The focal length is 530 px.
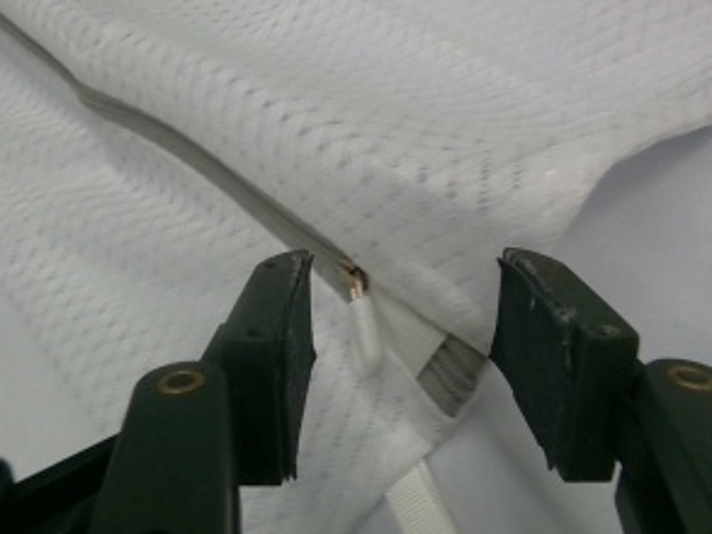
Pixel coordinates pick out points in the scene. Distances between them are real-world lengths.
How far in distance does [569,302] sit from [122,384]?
123 millimetres

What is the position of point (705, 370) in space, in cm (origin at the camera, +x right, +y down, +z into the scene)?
(4.7, 1.4, 6.9)

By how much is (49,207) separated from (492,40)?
0.525 feet

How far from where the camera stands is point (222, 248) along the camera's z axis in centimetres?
15.2

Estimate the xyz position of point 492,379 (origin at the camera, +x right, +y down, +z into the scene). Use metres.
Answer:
(0.028, 0.023, 0.106)

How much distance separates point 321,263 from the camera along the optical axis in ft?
0.434

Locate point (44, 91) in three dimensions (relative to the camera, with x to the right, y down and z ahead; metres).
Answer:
(-0.123, -0.070, 0.214)

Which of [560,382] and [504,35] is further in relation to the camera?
[504,35]

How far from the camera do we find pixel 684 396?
63 millimetres

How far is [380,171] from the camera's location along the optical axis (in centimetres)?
10.4

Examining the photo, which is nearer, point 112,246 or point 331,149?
point 331,149

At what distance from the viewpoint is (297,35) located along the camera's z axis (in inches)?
7.59

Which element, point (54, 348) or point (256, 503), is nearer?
point (256, 503)

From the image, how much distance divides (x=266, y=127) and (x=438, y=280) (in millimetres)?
57

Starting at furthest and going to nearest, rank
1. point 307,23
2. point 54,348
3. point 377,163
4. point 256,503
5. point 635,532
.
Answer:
point 307,23 > point 54,348 > point 256,503 > point 377,163 > point 635,532

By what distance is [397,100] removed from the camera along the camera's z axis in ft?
0.541

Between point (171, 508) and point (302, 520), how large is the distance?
3.21 inches

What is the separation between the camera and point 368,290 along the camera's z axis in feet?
0.404

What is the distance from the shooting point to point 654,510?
62mm

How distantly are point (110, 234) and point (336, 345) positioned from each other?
3.68 inches

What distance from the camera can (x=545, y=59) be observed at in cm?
16.2

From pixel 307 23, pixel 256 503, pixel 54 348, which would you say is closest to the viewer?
pixel 256 503

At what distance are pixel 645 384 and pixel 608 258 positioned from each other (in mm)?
72
